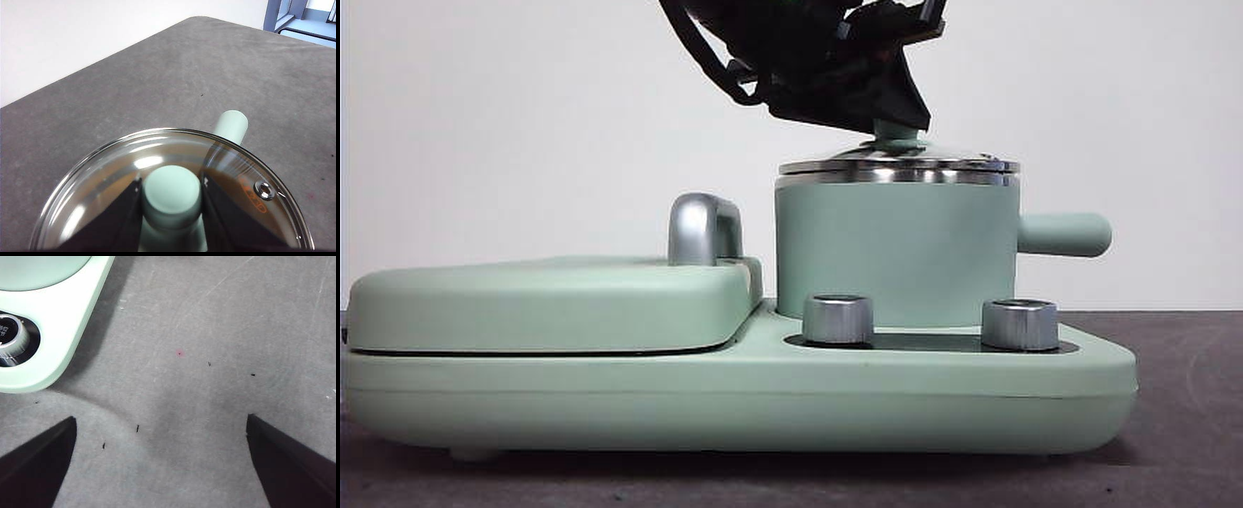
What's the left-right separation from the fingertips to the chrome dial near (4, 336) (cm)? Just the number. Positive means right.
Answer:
-12.9
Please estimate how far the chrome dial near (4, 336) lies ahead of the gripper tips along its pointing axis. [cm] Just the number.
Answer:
11.9
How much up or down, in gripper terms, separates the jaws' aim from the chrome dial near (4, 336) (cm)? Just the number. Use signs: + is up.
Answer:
+0.4
